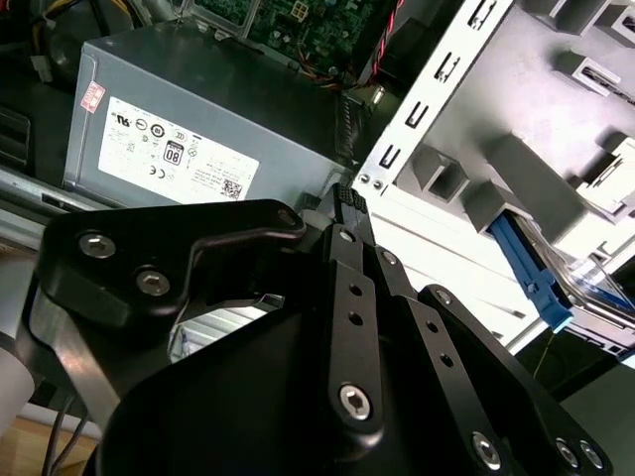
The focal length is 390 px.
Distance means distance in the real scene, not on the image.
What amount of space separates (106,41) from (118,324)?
0.576ft

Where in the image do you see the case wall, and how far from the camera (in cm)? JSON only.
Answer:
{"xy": [417, 130], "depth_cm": 17.5}

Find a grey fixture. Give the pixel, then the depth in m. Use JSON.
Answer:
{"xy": [536, 178], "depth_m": 0.285}

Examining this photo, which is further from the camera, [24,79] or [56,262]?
[24,79]

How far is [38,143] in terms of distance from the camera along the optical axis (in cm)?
25.4

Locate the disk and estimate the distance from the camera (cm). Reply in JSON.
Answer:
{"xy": [533, 271], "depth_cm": 28.8}

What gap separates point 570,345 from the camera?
1.632m

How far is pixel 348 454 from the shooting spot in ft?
0.195

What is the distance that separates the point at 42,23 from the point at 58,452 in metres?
0.906

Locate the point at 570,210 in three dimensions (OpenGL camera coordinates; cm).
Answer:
(15.5, 1.5, -23.8)

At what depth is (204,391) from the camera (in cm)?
6.3

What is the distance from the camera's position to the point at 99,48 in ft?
0.583

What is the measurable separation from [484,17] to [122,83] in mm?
161

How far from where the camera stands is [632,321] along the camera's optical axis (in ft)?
0.896

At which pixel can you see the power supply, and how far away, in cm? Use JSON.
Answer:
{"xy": [199, 119], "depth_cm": 19.3}

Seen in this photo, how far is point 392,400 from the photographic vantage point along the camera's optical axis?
0.078 metres

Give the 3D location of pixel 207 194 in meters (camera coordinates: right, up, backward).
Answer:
(-0.060, 0.023, -0.215)

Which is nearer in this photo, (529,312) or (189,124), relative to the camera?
(189,124)

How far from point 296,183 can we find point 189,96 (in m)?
0.067

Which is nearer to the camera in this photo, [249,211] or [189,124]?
[249,211]

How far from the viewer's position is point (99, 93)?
18.7 centimetres
